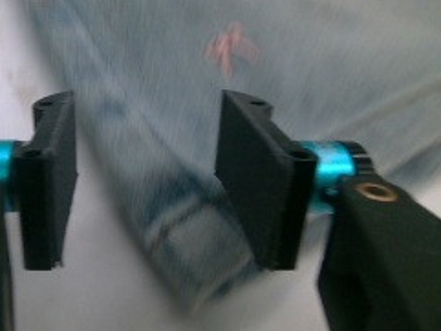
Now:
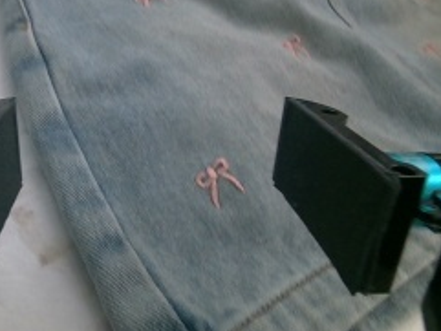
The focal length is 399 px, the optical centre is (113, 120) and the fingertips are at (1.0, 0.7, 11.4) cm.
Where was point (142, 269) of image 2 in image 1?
[145, 131]
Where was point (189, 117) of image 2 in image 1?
out of view
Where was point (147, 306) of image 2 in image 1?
[149, 163]
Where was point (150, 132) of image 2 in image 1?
[155, 0]
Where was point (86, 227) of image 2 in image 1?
[86, 96]
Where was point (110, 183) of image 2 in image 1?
[113, 51]
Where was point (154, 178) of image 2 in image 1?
[160, 44]
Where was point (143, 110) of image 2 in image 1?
out of view
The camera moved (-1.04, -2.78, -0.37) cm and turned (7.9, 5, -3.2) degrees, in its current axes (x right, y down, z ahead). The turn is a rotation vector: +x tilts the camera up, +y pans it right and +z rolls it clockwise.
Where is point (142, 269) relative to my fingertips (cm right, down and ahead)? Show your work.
Match in image 1: (145, 131)
Lens distortion: small
Corrected for the turn = (145, 131) rotated by (-7.9, -5, 3.2) degrees = (108, 187)
Parallax in y = 187 − 269 = -82 px
Pixels from centre = 187 − 120 = 67 px
Depth = (focal length × move down − pixels from centre × move ahead) / parallax = (399 × (-2.78) − 67 × (-0.37)) / (-82) = (-1109.22 − (-24.79)) / (-82) = -1084.43 / (-82) = 13.2 cm
Right of the camera = (x − centre x) × depth / focal length = (142 − 113) × 13.2 / 399 = 1.0 cm
Down from the camera = (y − centre y) × depth / focal length = (269 − 120) × 13.2 / 399 = 4.9 cm
Offset = (right, down, depth) − fingertips = (1.0, 4.9, 13.2) − (1.0, 0.7, 11.4) = (0.0, 4.2, 1.8) cm
Would closing now pinch that exact spot? no
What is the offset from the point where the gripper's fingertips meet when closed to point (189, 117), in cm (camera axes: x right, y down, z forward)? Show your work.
Match in image 1: out of view, so can't triangulate
Depth by eye ≈ 16.7 cm
Right of the camera = (x − centre x) × depth / focal length = (189 − 113) × 16.7 / 399 = 3.2 cm
Down from the camera = (y − centre y) × depth / focal length = (117 − 120) × 16.7 / 399 = -0.1 cm
Offset = (right, down, depth) − fingertips = (3.2, -0.1, 16.7) − (1.0, 0.7, 11.4) = (2.2, -0.8, 5.3) cm
Would closing now pinch that exact spot? no
